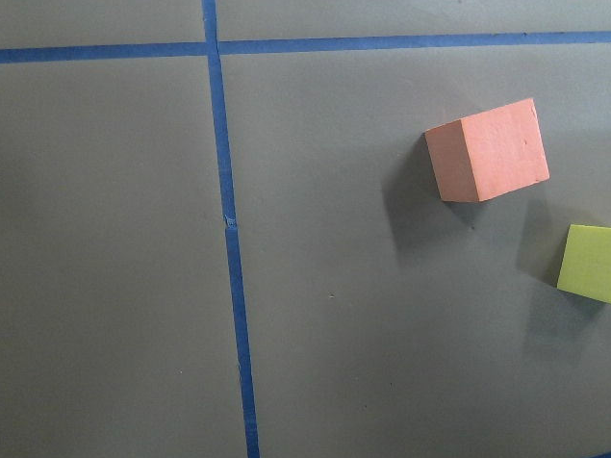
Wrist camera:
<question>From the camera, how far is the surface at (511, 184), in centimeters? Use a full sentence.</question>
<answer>The z-distance from the camera to the surface at (511, 184) is 32.4cm.</answer>
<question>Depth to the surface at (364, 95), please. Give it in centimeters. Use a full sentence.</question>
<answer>The surface at (364, 95) is at a depth of 35.9cm.</answer>
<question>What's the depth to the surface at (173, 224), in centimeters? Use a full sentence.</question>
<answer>Relative to the camera, the surface at (173, 224) sits at a depth of 34.1cm.</answer>
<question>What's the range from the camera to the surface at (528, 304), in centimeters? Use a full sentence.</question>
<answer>The distance between the lens and the surface at (528, 304) is 39.9cm.</answer>
